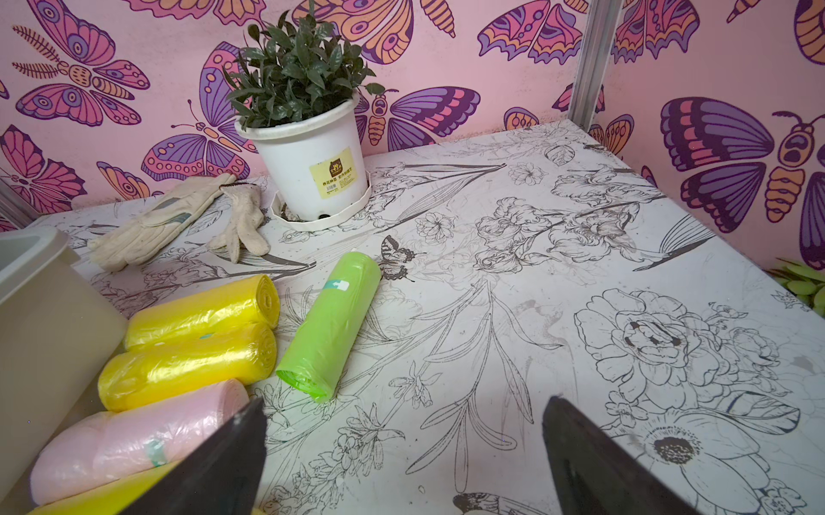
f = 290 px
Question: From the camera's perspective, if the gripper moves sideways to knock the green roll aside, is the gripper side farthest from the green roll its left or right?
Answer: right

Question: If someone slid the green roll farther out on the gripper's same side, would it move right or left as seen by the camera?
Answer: left

